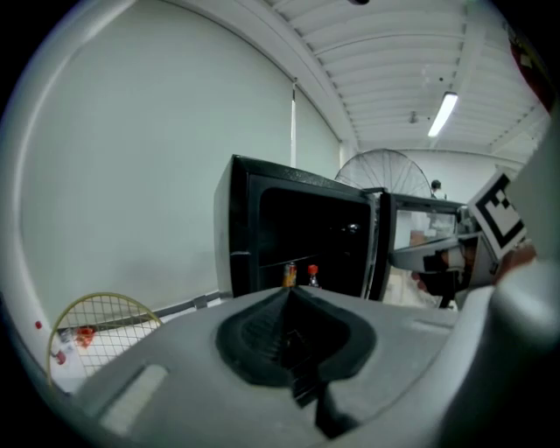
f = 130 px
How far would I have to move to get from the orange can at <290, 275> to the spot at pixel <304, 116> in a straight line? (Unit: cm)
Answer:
That's roughly 160.3 centimeters.
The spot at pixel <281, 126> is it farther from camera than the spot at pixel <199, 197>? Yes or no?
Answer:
Yes
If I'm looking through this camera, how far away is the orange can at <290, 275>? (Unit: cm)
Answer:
48.6 centimeters or so.
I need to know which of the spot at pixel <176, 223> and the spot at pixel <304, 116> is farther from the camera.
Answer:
Probably the spot at pixel <304, 116>.
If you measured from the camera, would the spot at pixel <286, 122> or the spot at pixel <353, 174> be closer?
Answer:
Pretty sure it's the spot at pixel <353, 174>.
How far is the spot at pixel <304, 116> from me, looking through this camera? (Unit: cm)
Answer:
I'd estimate 127.1 centimeters.
